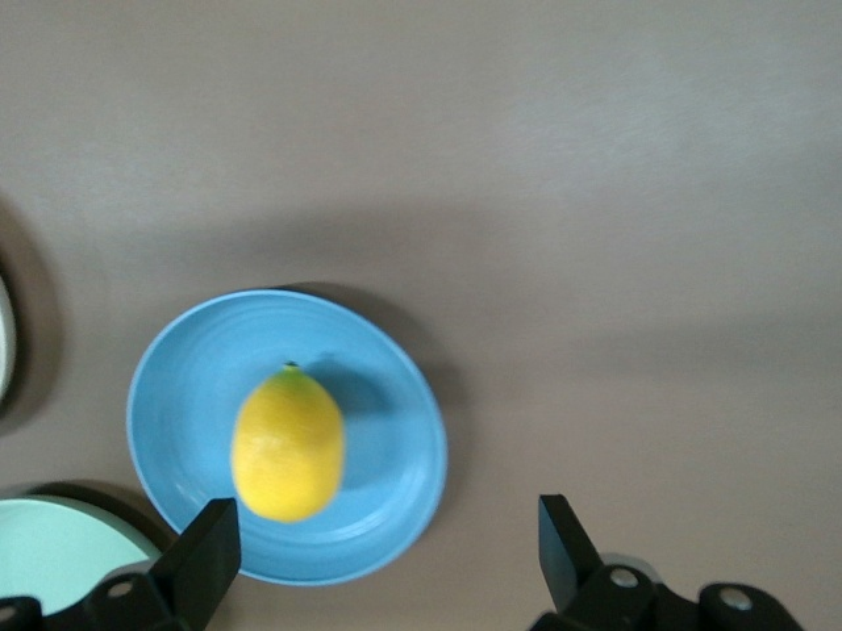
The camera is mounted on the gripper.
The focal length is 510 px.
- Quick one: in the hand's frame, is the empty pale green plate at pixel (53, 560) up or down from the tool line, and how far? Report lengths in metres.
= down by 0.139
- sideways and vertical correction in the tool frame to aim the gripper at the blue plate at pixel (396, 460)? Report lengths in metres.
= left by 0.005; down by 0.049
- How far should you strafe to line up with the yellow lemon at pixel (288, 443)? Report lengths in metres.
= left by 0.060
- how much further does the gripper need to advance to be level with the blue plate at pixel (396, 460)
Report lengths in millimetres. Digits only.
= 154
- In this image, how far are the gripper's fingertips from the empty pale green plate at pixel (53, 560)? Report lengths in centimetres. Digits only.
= 34.6
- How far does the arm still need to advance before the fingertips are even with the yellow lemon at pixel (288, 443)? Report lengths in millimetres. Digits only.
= 105
